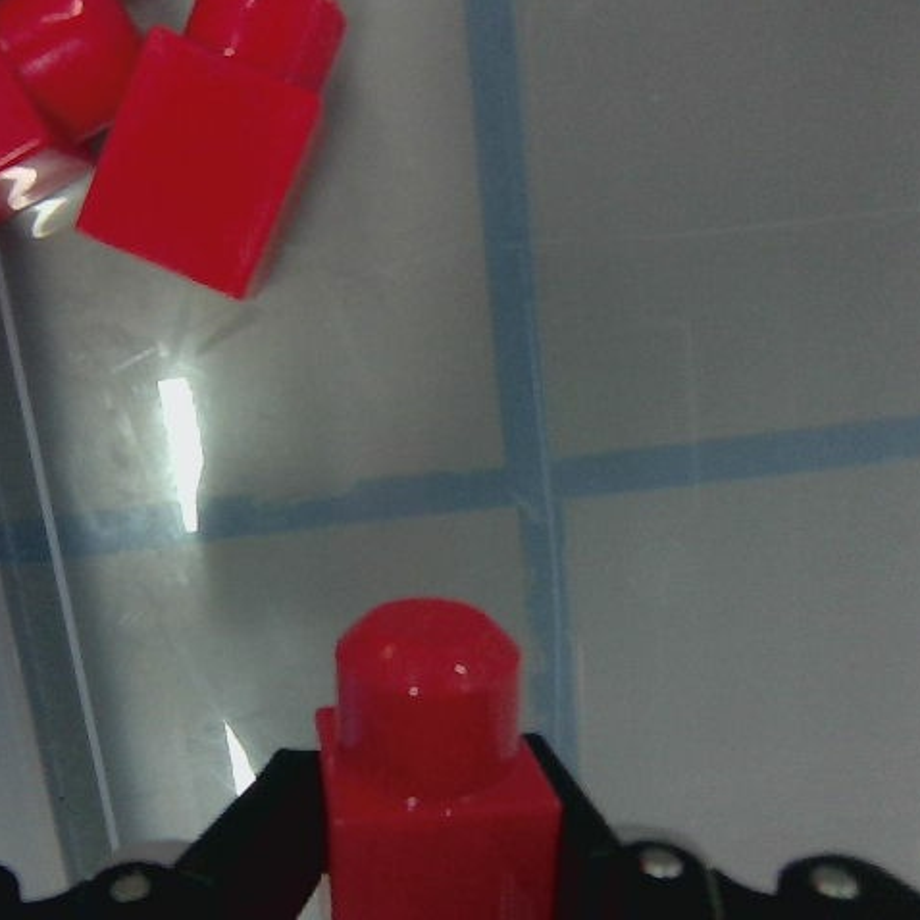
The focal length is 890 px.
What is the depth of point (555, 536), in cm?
20.3
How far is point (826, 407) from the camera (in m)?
0.20
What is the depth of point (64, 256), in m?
0.19
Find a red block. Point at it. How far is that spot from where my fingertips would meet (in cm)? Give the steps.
Where the fingertips would meet: pixel (405, 781), depth ≈ 16.0 cm
Red block: pixel (443, 809), depth ≈ 12.3 cm
Ahead = object depth - fingertip depth = 12.3 - 16.0 = -3.7 cm
Right of the fingertips ≈ 0.2 cm
Down from the fingertips ≈ -0.9 cm
Distance = √(ahead² + right² + down²) = √((-3.7)² + 0.2² + (-0.9)²) = 3.8 cm
